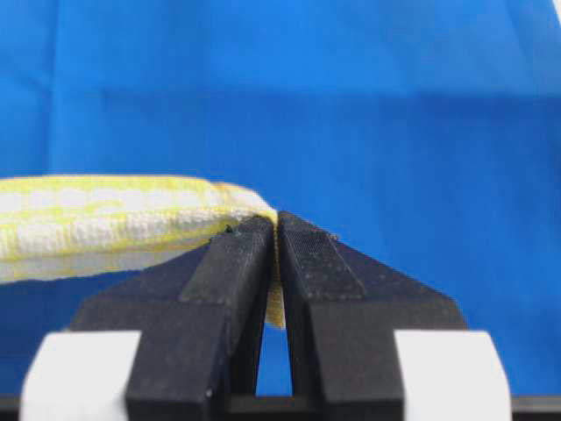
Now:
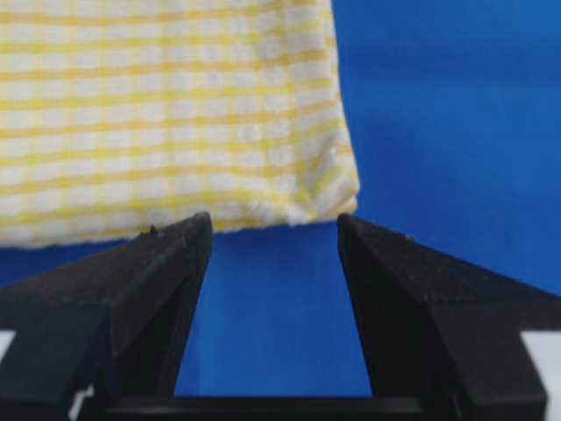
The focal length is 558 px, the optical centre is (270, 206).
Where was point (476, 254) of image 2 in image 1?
out of view
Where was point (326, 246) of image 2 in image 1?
out of view
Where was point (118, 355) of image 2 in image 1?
on the gripper
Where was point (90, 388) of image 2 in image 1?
on the gripper
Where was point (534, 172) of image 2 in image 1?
out of view
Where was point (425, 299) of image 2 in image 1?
on the gripper
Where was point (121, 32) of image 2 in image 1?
out of view
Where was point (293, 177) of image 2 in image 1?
out of view
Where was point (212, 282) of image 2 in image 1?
out of view
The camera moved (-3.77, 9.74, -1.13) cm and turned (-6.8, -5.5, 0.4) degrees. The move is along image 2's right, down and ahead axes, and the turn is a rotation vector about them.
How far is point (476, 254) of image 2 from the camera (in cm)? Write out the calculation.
Match in image 1: out of view, so can't triangulate
Depth by eye ≈ 25.5 cm
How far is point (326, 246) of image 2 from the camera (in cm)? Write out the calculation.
Match in image 1: out of view, so can't triangulate
Depth by eye ≈ 24.8 cm
